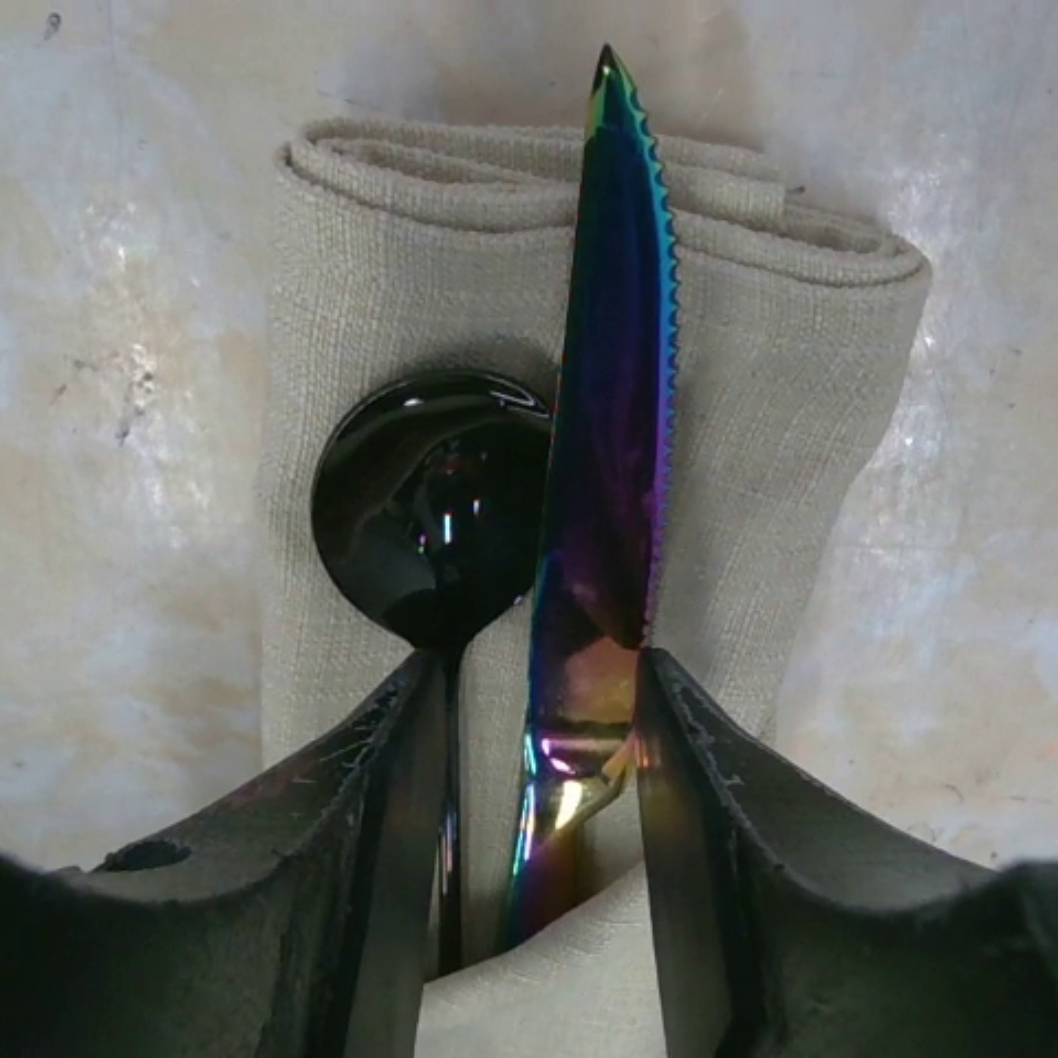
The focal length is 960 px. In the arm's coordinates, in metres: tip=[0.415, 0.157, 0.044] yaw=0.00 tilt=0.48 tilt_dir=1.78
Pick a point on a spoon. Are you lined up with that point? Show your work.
Spoon: pixel (433, 508)
Spot straight below the gripper: (543, 658)
Offset right in the picture ≈ -0.015 m
Offset up in the picture ≈ 0.027 m
Picture right, in the arm's axes = (cos(yaw), sin(yaw)) = (cos(0.00), sin(0.00)) = (1.000, 0.000)
Picture up, in the arm's axes = (-sin(yaw), cos(yaw)) = (0.000, 1.000)
Move = offset right × picture right + offset up × picture up = -0.015 × (1.000, 0.000) + 0.027 × (0.000, 1.000) = (-0.015, 0.027) m
Goal = tip + move = (0.415, 0.157) + (-0.015, 0.027) = (0.400, 0.184) m
Distance to move = √((-0.015)² + 0.027²) = 0.031 m
Lined up (within 0.02 m)? 0.031 ≥ 0.02, so no
